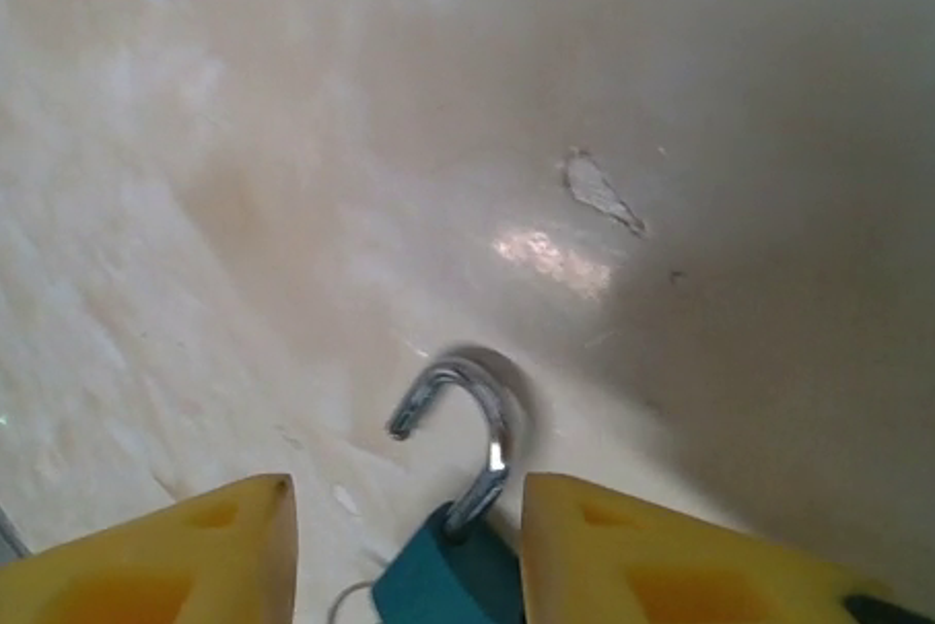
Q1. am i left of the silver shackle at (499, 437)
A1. Yes

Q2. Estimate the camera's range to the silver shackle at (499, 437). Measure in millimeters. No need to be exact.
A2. Approximately 115 mm

